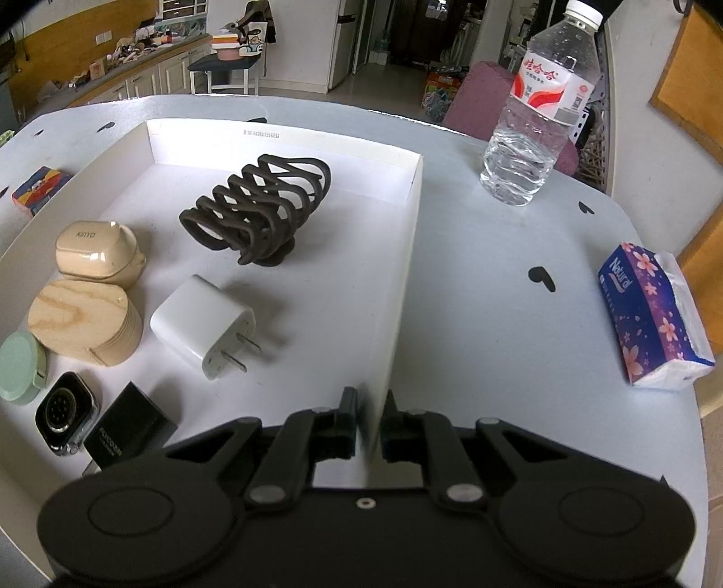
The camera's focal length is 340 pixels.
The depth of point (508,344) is 20.3 cm.
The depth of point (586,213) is 33.2 cm.
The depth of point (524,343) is 20.6 cm.
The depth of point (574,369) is 20.0 cm.
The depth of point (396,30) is 280.0 cm.
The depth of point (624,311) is 21.2 cm.
